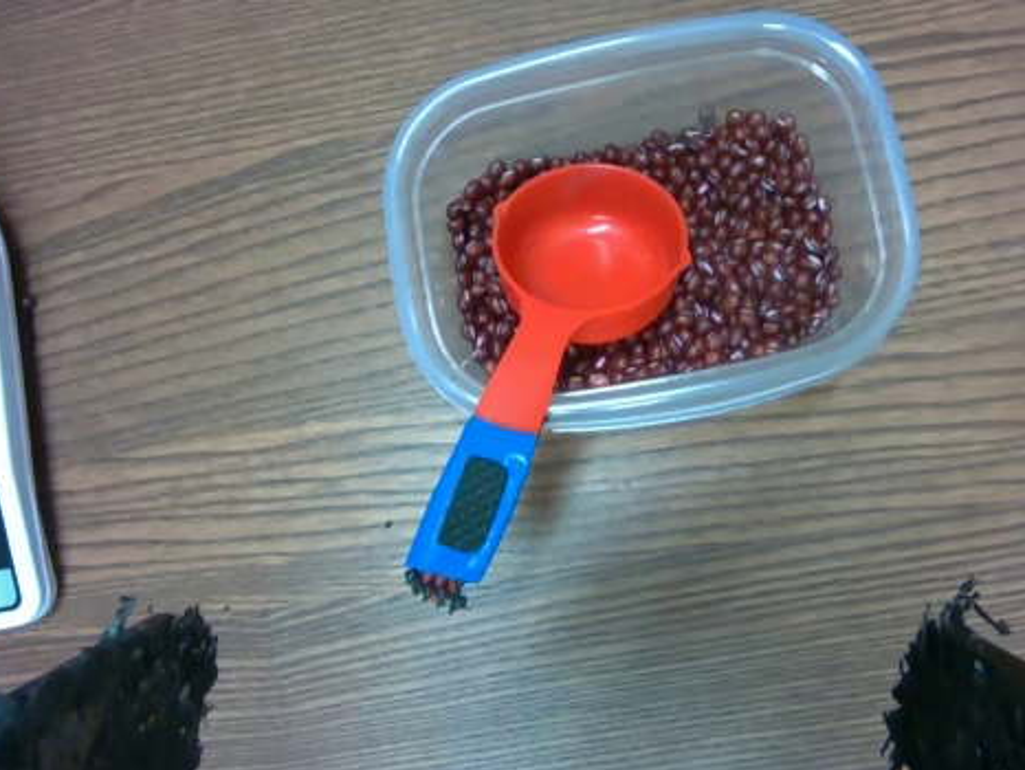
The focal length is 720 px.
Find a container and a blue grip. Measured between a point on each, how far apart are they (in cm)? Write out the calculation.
Container: at (586, 95), depth ≈ 23.6 cm
Blue grip: at (465, 524), depth ≈ 19.4 cm
Difference in the image plane ≈ 13.8 cm
Depth difference = 23.6 - 19.4 = 4.2 cm
Distance = √(difference in the image plane² + depth difference²) = √(13.8² + 4.2²) = 14.4 cm
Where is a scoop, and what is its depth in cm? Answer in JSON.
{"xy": [592, 254], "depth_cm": 26.1}
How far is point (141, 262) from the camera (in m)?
0.307
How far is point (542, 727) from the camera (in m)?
0.278
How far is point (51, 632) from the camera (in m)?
0.296
